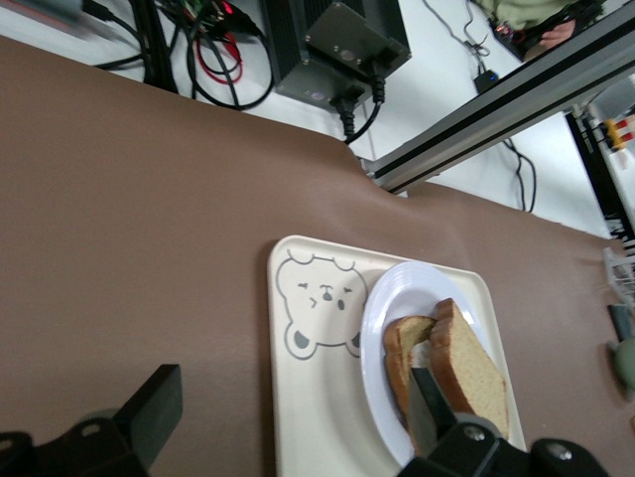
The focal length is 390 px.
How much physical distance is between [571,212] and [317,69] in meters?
0.96

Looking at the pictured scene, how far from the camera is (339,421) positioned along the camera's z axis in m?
0.34

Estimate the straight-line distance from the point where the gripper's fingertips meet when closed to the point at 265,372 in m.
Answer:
0.16

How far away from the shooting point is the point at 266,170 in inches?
15.00

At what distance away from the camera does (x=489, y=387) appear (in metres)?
0.37

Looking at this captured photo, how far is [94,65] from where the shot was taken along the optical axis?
0.31 meters

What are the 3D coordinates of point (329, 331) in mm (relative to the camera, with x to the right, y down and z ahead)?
(9, 84, 367)

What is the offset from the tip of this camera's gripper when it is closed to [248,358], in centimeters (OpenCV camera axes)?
(-4.7, 2.9, 14.0)

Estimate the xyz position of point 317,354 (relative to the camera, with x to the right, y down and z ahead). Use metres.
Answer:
(-0.003, 0.101, 0.347)

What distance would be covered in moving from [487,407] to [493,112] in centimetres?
27.6

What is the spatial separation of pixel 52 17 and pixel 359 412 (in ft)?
1.38

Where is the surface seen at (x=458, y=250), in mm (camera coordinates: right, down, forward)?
(208, 12, 578)

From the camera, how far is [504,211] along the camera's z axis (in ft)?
2.44

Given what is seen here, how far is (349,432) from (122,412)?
269 millimetres

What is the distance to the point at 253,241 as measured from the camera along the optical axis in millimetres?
343

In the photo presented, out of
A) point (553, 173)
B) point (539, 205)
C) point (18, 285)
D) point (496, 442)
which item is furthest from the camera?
point (553, 173)

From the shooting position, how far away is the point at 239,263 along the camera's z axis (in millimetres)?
327

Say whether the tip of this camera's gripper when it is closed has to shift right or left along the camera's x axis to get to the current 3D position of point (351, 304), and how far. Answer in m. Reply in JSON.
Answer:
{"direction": "right", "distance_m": 0.042}

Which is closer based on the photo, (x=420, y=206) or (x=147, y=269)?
(x=147, y=269)

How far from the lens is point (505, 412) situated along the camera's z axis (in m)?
0.37

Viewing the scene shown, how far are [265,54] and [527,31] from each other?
3.730 feet

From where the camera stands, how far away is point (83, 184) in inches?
10.53

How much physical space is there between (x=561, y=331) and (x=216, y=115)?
2.401 feet

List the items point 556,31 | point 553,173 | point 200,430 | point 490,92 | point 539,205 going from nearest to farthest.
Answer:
point 200,430, point 490,92, point 539,205, point 553,173, point 556,31

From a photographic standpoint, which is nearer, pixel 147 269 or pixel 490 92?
pixel 147 269

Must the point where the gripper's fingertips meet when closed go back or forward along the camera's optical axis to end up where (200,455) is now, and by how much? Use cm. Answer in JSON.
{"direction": "forward", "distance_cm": 9.5}

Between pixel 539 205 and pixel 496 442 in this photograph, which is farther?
pixel 539 205
